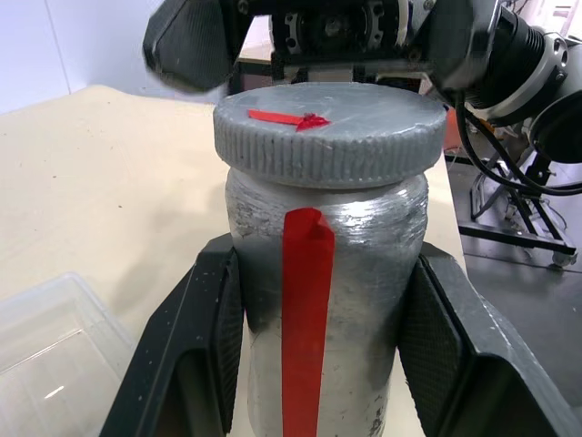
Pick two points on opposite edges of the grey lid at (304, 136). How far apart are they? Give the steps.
Actual size ≈ 4.4 cm
Endpoints: (214, 136), (444, 136)
Size in the image = 444 − 214 = 230 px
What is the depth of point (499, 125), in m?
0.269
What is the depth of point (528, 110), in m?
0.250
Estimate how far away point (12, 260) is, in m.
0.315
